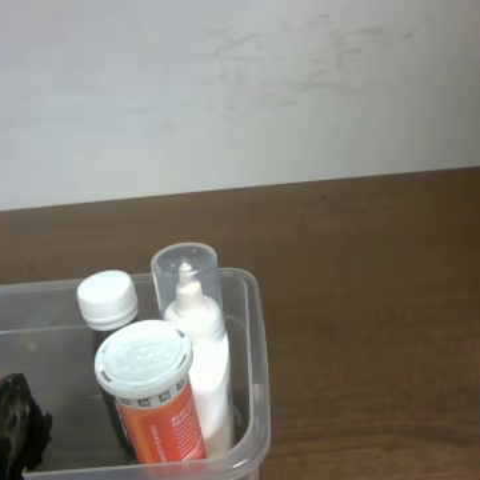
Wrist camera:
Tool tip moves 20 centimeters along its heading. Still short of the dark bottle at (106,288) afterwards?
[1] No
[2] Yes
1
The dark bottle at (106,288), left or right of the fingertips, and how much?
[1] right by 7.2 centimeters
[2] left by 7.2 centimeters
2
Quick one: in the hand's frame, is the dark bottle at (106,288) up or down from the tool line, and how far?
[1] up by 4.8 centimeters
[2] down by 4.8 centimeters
2
